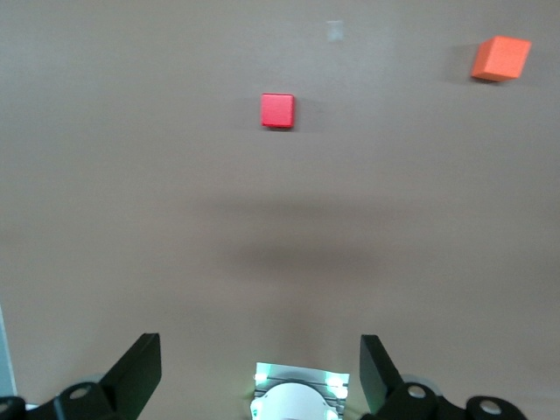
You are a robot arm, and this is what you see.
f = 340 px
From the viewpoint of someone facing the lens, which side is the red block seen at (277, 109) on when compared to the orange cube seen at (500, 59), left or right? right
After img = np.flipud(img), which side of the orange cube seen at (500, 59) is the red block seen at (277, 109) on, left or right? left
